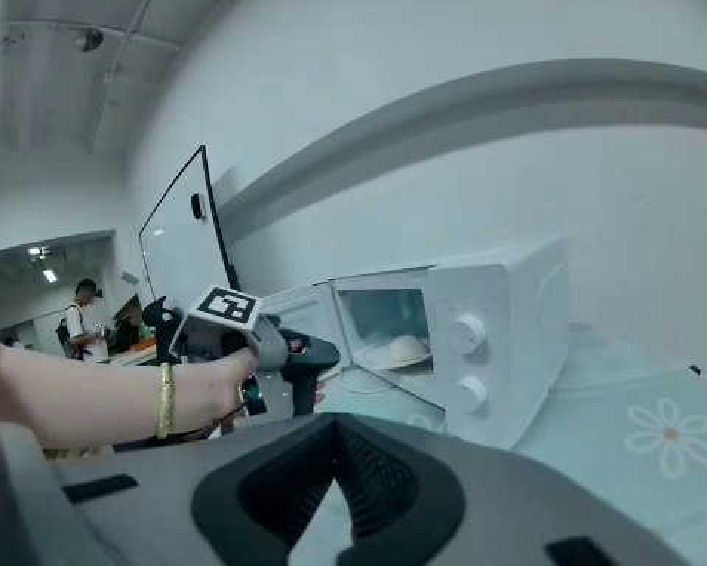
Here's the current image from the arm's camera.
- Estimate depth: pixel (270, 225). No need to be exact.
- Around 108 centimetres.
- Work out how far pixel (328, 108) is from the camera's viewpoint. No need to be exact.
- 69 centimetres from the camera.
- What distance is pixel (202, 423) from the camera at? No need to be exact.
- Approximately 15 centimetres.
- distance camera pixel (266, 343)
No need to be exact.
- About 19 centimetres.
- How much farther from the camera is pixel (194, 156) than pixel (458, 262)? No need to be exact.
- About 59 centimetres further away.
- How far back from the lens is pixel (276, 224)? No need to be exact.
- Looks like 106 centimetres.
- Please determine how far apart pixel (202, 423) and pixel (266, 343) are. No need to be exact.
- It's about 9 centimetres.
